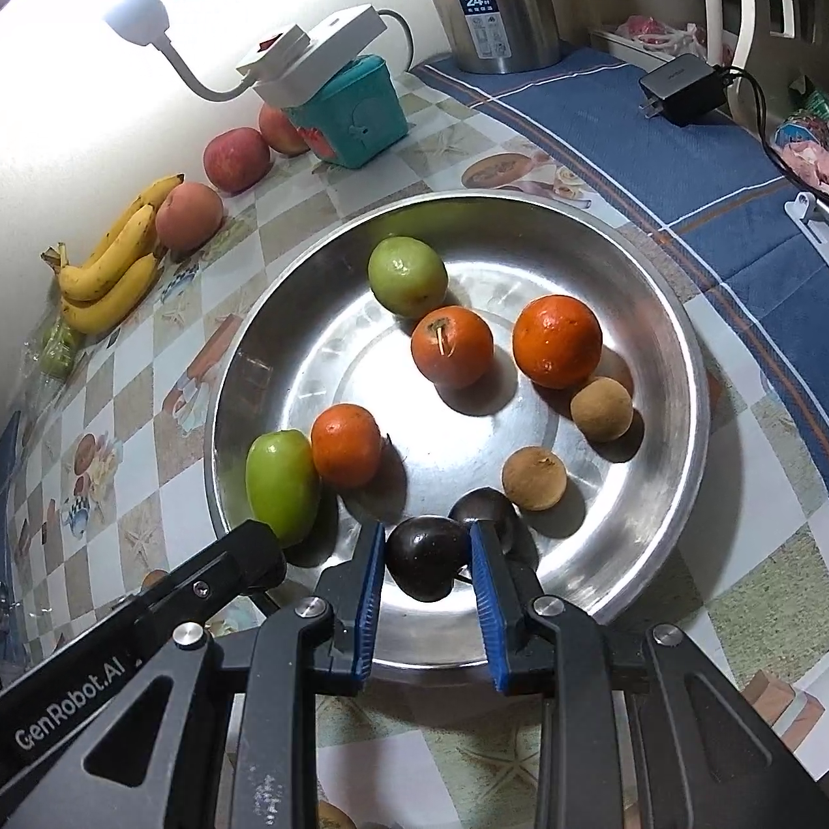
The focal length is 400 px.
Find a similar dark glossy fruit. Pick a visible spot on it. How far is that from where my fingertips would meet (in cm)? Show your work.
Where the fingertips would meet: pixel (425, 540), depth ≈ 12.9 cm
Similar dark glossy fruit: pixel (483, 503), depth ≈ 14.8 cm
Ahead = object depth − fingertip depth = 14.8 − 12.9 = 1.9 cm
Right of the fingertips ≈ 2.2 cm
Down from the fingertips ≈ -0.9 cm
Distance = √(ahead² + right² + down²) = √(1.9² + 2.2² + (-0.9)²) = 3.0 cm
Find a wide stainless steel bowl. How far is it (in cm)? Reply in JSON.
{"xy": [317, 341], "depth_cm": 22.2}
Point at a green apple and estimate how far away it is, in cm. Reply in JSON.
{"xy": [407, 271], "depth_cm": 18.1}
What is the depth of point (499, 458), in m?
0.172
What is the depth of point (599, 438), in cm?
15.0
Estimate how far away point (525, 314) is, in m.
0.155
